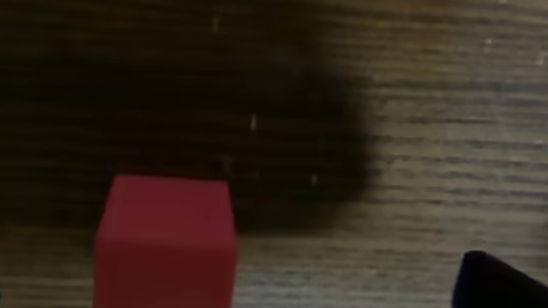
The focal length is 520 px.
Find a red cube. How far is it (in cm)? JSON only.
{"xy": [164, 233], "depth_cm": 9.5}
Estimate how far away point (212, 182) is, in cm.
11.9
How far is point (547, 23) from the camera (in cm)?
11.4
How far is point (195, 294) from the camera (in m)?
0.09
